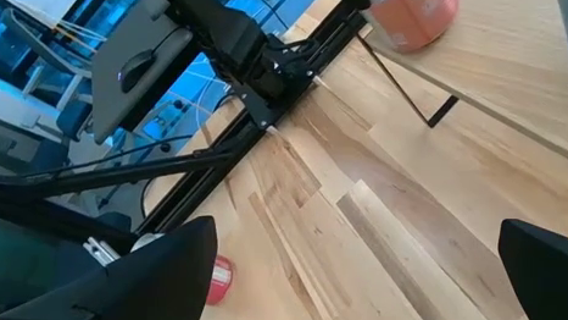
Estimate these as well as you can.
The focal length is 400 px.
Please report the distance between the lens and the point at <527, 232>. Measure in centimeters. Tell me briefly. -> 8.8 cm, roughly.
depth of the point at <182, 230>
Measure in centimeters. Tell me briefly. -> Looks like 9.7 cm.
the depth at the point at <50, 246>? Measure in centimeters. Tell me briefly. -> Roughly 183.9 cm.
What depth would a depth sensor at the camera report for the point at <280, 226>? Measure in centimeters. Tell me briefly. -> The camera is 53.3 cm from the point at <280, 226>.
